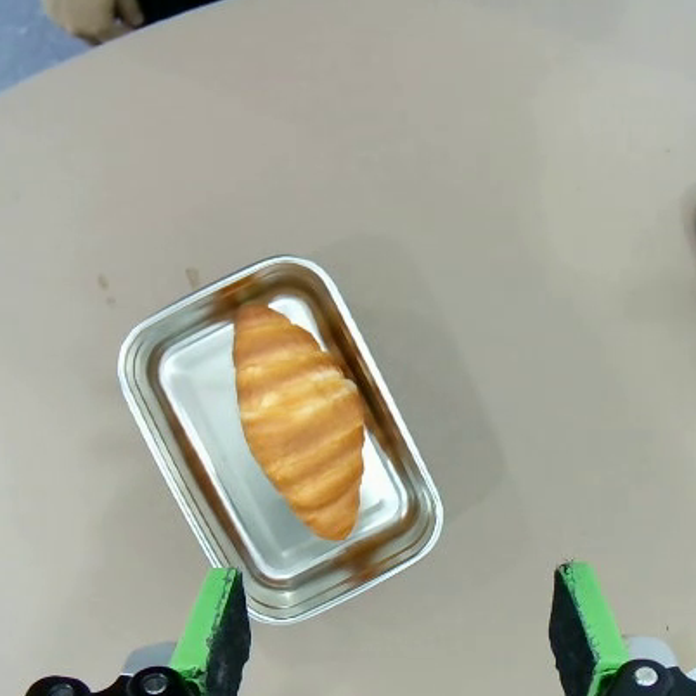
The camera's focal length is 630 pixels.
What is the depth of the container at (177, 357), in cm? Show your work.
Physical size ≈ 19.6 cm
Edge pixels: (204, 290), (356, 594)
Apparent size = √((356 - 204)² + (594 - 290)²) = 340 px
Distance from the camera = focal length · physical size / apparent size = 630 · 19.6 / 340 = 36.3 cm
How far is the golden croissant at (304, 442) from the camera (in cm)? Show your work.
Physical size ≈ 12.3 cm
Edge pixels: (291, 323), (315, 534)
Apparent size = √((315 - 291)² + (534 - 323)²) = 212 px
Distance from the camera = focal length · physical size / apparent size = 630 · 12.3 / 212 = 36.6 cm
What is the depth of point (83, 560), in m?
0.37
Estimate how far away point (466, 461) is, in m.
0.40
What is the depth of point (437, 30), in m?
0.38
